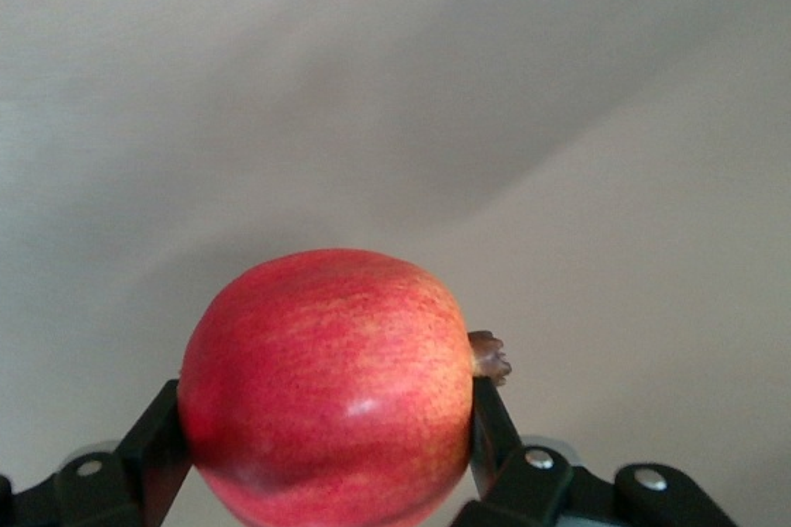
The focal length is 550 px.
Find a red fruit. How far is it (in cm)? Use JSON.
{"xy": [326, 386], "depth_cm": 11.4}
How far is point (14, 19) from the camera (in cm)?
19.7
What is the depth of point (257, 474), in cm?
11.6
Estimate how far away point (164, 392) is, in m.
0.14
